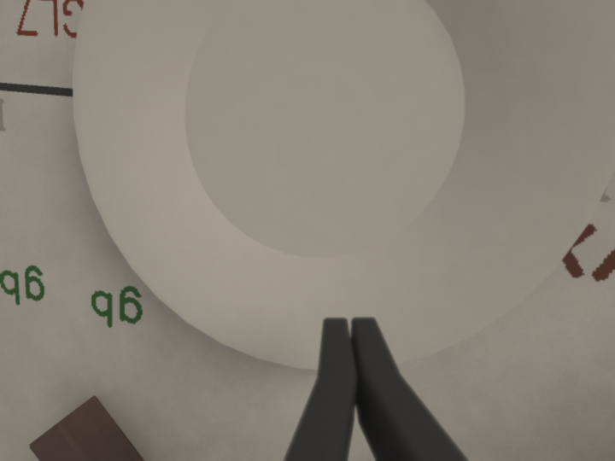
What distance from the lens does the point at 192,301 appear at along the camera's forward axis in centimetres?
13.4

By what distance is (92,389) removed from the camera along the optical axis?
174 mm

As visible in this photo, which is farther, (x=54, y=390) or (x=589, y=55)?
(x=54, y=390)

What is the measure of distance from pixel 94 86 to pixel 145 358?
0.12m

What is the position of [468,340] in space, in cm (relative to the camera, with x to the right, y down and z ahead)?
(5.8, 4.0, 12.7)

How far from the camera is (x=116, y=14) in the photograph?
122 millimetres

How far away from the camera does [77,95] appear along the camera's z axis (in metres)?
0.13

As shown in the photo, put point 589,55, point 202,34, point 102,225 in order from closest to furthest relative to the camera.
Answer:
point 589,55
point 202,34
point 102,225

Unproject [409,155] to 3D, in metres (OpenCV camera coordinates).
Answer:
(0.034, -0.025, 0.117)

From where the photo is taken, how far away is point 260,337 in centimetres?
13.0

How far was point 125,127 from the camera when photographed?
0.430 ft

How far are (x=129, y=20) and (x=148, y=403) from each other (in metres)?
0.16

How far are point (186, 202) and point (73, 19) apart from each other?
8.9cm

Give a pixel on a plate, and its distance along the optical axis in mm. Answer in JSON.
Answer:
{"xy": [344, 158], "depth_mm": 122}

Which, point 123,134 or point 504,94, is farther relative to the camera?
point 123,134

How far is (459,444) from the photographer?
0.14 meters

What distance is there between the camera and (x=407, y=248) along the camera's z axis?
0.394ft

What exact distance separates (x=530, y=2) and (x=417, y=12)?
0.03m
